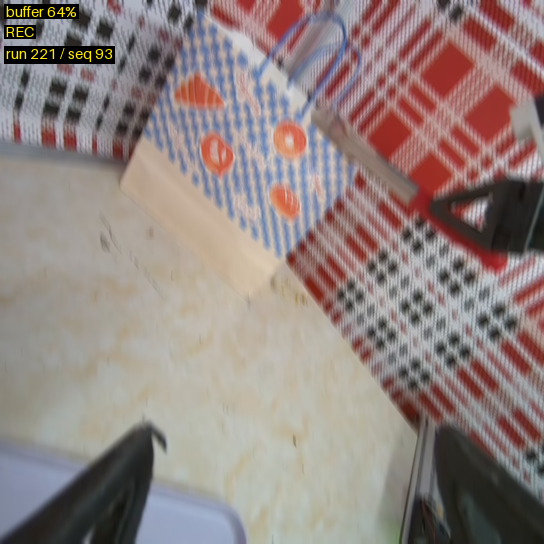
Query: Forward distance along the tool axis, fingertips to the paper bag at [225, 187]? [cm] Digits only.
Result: 39.5
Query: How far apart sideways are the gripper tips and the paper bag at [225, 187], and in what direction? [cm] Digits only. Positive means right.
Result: -9.6
